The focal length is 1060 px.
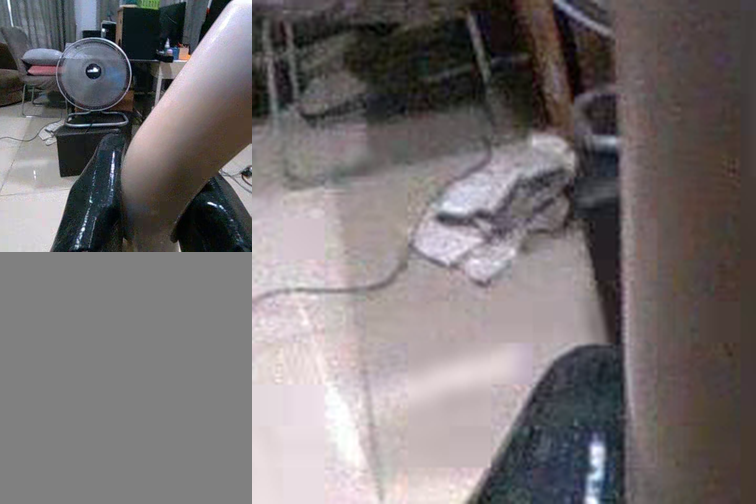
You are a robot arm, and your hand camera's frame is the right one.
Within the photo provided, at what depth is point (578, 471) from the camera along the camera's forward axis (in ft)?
0.22

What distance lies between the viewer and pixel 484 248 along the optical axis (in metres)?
1.61

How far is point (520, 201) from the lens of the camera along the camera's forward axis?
1.61 m

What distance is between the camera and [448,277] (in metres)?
1.58

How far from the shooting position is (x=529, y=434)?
0.268 feet
